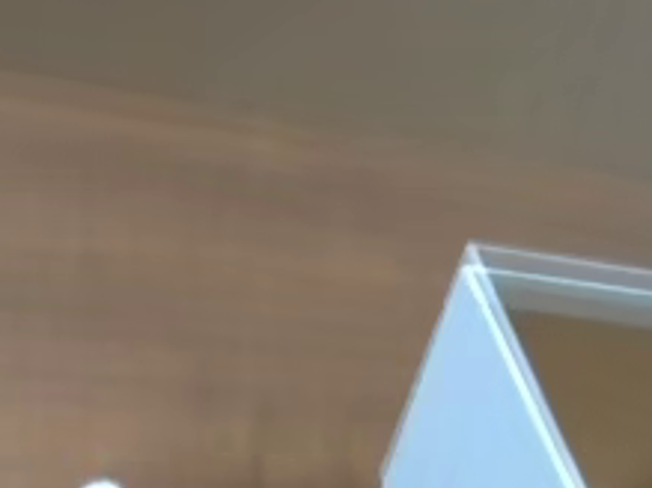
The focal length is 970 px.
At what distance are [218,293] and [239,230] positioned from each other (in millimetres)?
64

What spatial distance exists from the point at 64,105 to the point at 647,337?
0.39 m

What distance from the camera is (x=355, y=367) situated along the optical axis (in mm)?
426

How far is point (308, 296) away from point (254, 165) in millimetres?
141

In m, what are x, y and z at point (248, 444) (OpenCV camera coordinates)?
(-0.030, 0.077, 0.365)

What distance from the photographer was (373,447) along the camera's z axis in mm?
381

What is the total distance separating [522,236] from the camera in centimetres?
58.2

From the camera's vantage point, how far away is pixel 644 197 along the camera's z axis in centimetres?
68.0

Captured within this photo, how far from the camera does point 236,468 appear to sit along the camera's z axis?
35.2 cm

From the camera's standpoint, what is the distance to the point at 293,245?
50.8 centimetres

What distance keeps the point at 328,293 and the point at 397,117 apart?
195 millimetres

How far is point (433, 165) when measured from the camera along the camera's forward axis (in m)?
0.65

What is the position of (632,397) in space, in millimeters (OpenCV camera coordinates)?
(112, 56, 351)

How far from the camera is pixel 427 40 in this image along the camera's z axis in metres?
0.61

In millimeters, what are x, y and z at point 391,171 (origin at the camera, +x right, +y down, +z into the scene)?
(41, -45, 622)

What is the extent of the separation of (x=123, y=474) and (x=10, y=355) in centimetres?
7.7

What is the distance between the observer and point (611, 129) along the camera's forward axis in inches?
25.95
